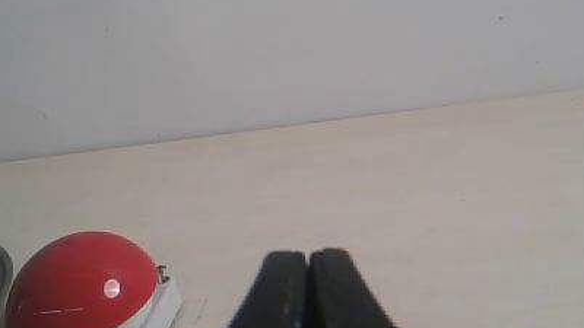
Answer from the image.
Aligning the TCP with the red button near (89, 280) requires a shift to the left.
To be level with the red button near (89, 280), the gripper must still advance 253 mm.
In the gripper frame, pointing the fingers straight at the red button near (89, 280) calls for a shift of 119 mm left and 166 mm down.
